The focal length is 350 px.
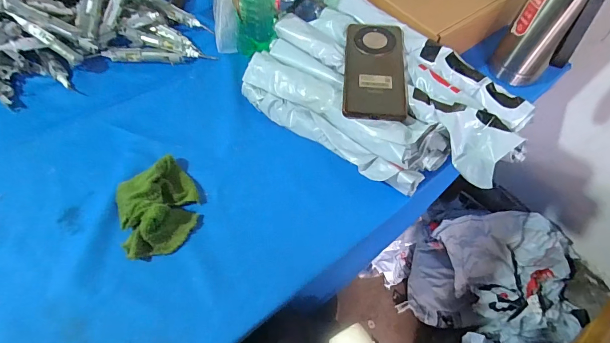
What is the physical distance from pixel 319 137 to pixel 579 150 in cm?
55.3

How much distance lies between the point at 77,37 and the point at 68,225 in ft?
0.898

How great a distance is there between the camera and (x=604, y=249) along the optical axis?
72.2 cm

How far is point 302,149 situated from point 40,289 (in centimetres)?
32.4

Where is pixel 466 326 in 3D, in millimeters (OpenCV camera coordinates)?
(413, 397, 889)

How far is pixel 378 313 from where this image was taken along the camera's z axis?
96.8 centimetres

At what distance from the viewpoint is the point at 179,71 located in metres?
0.514

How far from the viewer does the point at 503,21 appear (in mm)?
545

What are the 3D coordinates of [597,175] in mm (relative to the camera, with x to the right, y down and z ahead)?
(559, 8, 664)

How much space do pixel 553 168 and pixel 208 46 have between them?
71.9cm

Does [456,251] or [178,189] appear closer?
[178,189]

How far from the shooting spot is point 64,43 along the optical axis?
0.485 m

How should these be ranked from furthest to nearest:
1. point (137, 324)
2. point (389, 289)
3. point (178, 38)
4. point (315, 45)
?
point (389, 289), point (178, 38), point (315, 45), point (137, 324)

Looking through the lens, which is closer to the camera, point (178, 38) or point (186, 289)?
point (186, 289)

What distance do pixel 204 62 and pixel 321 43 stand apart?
18.2 centimetres

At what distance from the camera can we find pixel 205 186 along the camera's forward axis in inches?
16.60

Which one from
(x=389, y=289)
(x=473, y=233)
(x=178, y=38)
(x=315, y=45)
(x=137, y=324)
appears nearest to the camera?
(x=137, y=324)

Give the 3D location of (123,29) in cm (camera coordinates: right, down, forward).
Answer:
(-27.2, -21.3, 51.9)

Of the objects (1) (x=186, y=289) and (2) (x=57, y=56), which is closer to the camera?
(1) (x=186, y=289)

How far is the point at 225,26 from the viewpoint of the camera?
52.7 cm

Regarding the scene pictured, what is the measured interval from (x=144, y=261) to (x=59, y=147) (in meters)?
0.202

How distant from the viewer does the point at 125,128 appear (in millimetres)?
460

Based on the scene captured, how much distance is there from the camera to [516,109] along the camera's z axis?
414 millimetres
